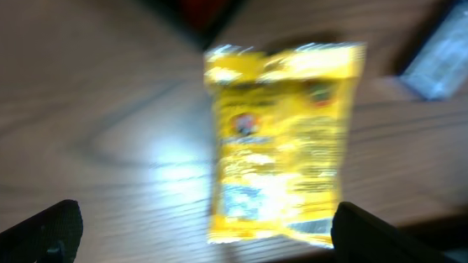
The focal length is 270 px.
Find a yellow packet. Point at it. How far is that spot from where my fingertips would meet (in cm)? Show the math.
Where the fingertips would meet: at (201, 215), depth: about 9.5 cm
Yellow packet: at (283, 92), depth: about 21.0 cm
Ahead = object depth - fingertip depth = 21.0 - 9.5 = 11.5 cm
Right of the fingertips: about 6.2 cm
Down from the fingertips: about -5.4 cm
Straight-line distance = sqrt(ahead^2 + right^2 + down^2) = sqrt(11.5^2 + 6.2^2 + (-5.4)^2) = 14.1 cm
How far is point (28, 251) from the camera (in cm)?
6.9
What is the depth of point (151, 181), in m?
0.249
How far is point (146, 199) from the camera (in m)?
0.254
